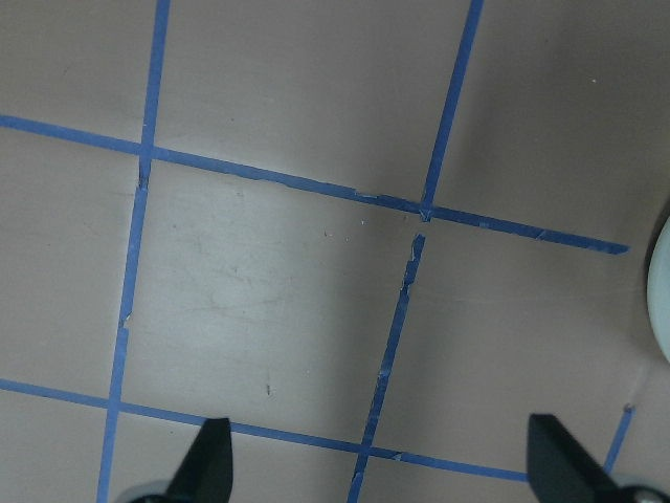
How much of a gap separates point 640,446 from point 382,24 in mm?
457

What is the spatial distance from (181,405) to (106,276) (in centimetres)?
13.7

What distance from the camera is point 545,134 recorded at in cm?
40.1

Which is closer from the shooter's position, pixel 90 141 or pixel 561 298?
pixel 90 141

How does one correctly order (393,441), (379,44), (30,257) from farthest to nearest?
(393,441)
(30,257)
(379,44)

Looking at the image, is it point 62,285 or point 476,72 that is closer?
point 476,72

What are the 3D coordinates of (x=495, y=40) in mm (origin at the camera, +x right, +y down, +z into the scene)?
(125, -169, 384)

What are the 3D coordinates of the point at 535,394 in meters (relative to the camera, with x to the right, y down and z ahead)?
(0.185, 0.132, 0.454)

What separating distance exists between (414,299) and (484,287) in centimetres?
6.3

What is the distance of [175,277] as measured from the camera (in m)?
0.423

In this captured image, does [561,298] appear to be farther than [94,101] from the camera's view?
Yes

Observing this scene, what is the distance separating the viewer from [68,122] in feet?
1.289

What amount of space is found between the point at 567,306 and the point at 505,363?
0.076 m

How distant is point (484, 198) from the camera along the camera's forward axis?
412 mm

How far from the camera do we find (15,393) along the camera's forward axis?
0.447 m

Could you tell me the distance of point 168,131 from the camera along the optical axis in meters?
0.396

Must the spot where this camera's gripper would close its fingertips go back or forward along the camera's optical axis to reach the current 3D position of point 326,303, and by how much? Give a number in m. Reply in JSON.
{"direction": "forward", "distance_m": 0.271}

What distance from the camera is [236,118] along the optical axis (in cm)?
39.4

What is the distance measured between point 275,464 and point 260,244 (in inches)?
8.53

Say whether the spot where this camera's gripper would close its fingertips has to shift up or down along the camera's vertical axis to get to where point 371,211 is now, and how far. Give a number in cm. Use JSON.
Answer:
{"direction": "up", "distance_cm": 9.3}

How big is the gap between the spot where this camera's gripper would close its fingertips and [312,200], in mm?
272

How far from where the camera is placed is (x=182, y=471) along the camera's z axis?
4.57 inches

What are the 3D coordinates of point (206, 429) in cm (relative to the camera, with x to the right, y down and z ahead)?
(-3.8, 5.0, 13.9)

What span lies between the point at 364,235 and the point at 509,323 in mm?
154

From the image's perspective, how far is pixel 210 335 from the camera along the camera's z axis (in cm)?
43.6

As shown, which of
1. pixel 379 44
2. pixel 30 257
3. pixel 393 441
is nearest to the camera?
pixel 379 44

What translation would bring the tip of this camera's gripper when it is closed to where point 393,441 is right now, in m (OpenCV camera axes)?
(0.040, 0.122, 0.303)
